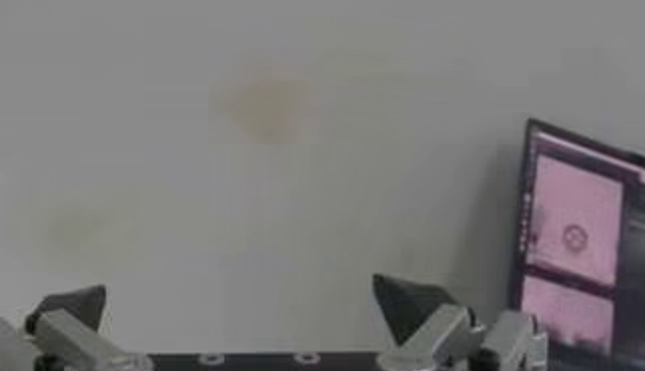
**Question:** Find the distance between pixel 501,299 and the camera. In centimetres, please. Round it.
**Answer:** 81 cm

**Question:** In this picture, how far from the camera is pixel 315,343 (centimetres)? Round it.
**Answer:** 75 cm

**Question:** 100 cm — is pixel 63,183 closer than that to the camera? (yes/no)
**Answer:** yes

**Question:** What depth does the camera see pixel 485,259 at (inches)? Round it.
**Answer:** 31 in

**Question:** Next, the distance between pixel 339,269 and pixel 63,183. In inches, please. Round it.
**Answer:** 12 in

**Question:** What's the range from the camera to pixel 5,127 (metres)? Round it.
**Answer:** 0.61 m

